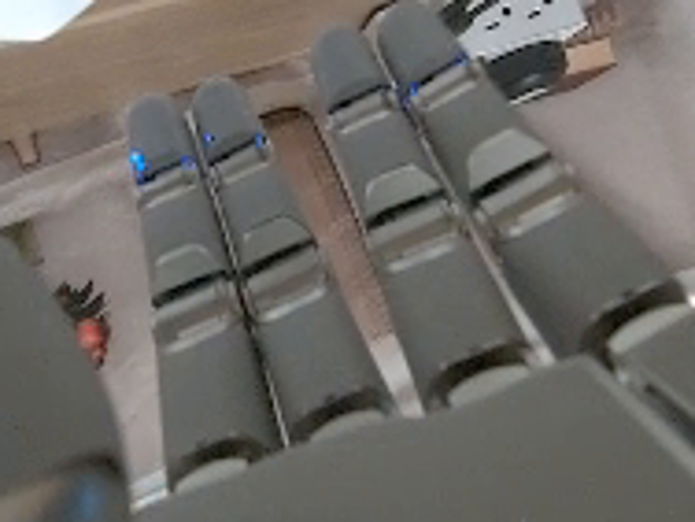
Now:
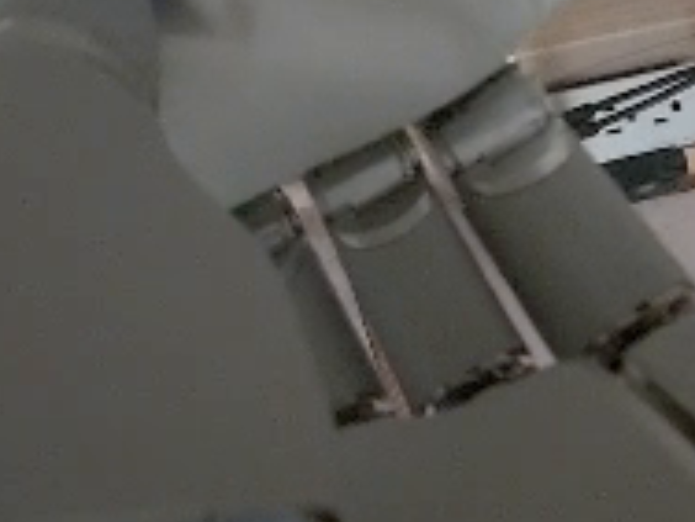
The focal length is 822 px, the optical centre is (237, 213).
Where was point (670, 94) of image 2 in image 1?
out of view
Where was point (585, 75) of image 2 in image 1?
out of view
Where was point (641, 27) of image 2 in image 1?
out of view
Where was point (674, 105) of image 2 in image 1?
out of view
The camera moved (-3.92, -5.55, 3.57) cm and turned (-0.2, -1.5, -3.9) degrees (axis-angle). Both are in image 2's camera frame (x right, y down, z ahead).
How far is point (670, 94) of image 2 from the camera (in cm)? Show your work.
Same point in image 1: out of view, so can't triangulate
Depth by eye ≈ 49.0 cm
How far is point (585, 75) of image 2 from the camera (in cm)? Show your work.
Same point in image 1: out of view, so can't triangulate
Depth by eye ≈ 47.0 cm
